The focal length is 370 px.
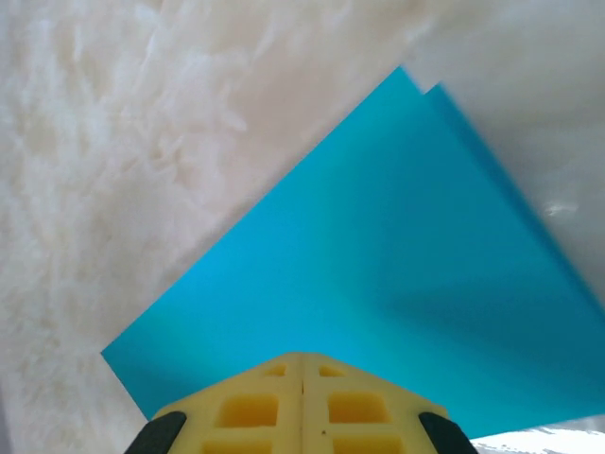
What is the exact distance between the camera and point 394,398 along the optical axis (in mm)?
68

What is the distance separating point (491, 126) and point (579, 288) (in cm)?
4.8

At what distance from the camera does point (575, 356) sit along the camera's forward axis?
9.4cm

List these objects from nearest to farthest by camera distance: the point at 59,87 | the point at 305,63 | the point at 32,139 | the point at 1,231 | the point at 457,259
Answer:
the point at 457,259 < the point at 305,63 < the point at 59,87 < the point at 32,139 < the point at 1,231

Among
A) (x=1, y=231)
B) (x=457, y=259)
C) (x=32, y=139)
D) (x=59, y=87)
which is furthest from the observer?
(x=1, y=231)

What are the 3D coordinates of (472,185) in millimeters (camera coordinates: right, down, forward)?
(48, -13, 105)

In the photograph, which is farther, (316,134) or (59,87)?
(59,87)

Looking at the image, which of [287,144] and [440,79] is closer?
[440,79]

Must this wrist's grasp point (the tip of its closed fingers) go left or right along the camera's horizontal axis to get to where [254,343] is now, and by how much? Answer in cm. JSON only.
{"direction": "left", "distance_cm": 2.3}

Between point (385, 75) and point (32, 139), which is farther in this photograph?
point (32, 139)

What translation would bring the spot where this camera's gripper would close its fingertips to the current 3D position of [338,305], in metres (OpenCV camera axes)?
(0.013, -0.007, 0.045)

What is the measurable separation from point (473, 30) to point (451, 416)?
11.5 centimetres

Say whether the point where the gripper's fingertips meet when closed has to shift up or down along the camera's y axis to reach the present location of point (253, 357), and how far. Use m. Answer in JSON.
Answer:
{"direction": "down", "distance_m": 0.023}

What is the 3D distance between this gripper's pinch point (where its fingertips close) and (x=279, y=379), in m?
0.02

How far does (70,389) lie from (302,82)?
36.0cm

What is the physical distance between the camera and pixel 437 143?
0.360 ft

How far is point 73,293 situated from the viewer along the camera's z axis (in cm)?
31.2

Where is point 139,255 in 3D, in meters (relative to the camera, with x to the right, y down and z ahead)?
(-0.103, 0.016, 0.233)

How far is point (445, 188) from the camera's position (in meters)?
0.11

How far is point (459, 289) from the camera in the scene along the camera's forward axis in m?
0.11

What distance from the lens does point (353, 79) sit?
0.13m

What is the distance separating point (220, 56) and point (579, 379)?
0.578ft

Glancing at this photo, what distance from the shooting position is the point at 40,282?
36.5 cm

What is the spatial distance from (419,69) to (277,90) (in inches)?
2.31

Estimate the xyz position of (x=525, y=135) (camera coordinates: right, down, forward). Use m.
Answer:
(0.059, -0.025, 0.098)

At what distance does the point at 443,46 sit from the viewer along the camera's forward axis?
0.11 metres

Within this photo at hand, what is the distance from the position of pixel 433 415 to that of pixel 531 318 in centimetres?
5.5
